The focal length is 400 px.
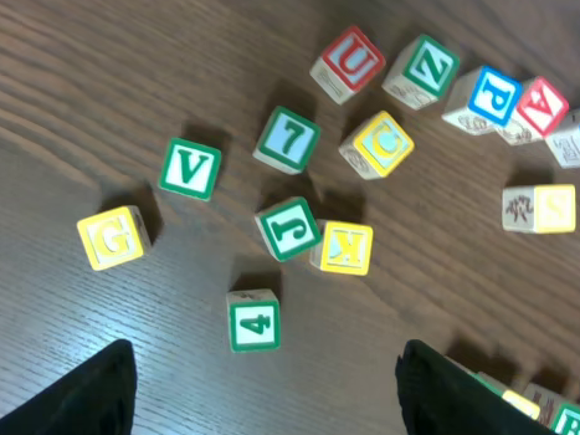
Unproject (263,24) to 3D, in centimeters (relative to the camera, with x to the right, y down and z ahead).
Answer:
(-1.7, -12.7, 26.5)

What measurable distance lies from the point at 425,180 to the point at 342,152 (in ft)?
0.213

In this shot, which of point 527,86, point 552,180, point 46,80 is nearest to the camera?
point 46,80

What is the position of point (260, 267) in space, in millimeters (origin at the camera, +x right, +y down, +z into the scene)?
(-20, 34, 270)

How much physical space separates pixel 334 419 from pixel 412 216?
0.500 feet

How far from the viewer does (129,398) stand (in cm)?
9.3

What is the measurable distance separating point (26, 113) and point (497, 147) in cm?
31.8

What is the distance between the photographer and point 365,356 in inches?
11.26

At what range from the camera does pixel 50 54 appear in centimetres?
24.0

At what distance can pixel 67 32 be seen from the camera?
0.794 ft

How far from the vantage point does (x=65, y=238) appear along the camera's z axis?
245mm

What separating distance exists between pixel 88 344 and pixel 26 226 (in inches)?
3.33

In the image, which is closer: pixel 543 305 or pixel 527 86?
pixel 527 86

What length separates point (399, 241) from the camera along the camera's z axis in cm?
28.8

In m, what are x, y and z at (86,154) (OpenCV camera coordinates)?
(-0.129, -0.040, 0.246)

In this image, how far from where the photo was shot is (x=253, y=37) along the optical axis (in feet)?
0.866

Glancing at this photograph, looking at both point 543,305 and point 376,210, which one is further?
point 543,305

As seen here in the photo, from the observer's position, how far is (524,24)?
300 mm

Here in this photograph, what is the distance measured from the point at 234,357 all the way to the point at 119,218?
120mm

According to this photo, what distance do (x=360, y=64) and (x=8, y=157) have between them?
0.224 meters

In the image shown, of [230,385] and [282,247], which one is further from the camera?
[230,385]

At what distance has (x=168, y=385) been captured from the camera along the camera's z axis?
261 millimetres

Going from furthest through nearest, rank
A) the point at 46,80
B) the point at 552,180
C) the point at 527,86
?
the point at 552,180 > the point at 527,86 > the point at 46,80
